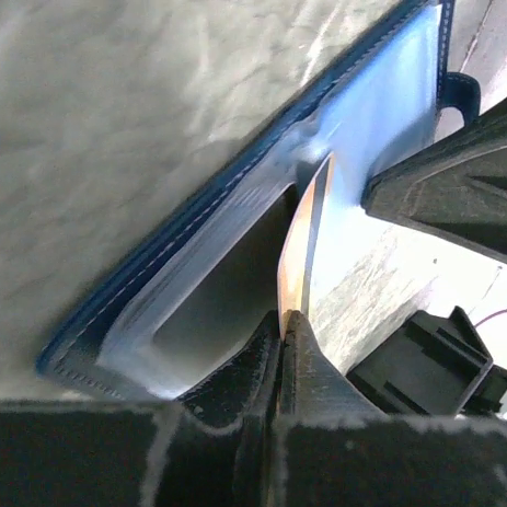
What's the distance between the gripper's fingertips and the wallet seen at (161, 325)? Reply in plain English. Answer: The distance from the fingertips to the wallet seen at (161, 325) is 4.5 cm.
